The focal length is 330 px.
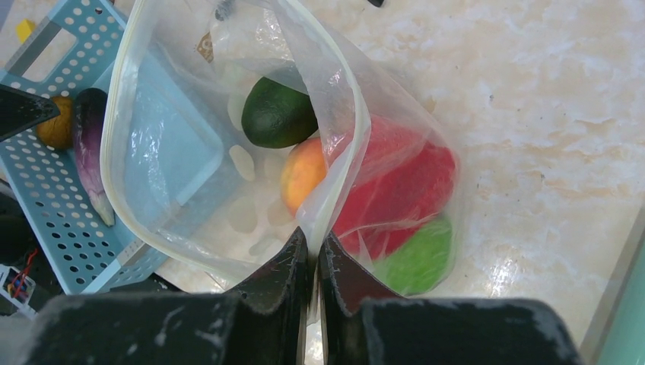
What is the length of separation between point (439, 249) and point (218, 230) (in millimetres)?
212

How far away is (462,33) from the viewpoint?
0.318 metres

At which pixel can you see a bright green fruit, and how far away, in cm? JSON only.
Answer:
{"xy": [419, 255], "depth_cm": 29.2}

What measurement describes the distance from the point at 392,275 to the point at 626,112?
238mm

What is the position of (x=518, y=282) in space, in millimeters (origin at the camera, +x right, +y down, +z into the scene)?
(166, 83, 277)

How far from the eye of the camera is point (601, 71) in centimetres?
28.0

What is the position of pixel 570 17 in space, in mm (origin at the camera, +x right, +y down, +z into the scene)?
(224, -151, 293)

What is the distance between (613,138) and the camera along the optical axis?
0.890 feet

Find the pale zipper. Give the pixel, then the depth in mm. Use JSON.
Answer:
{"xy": [109, 129], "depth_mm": 177}

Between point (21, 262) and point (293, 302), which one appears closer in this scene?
point (293, 302)

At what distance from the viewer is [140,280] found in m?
0.373

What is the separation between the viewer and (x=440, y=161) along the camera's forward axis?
270 mm

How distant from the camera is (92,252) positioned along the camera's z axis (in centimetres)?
35.3

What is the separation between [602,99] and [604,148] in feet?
0.142

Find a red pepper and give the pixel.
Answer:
[399,183]

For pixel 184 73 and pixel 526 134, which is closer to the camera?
pixel 184 73

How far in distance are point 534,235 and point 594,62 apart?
6.28 inches

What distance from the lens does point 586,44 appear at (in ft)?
0.940

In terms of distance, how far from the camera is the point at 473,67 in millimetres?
311
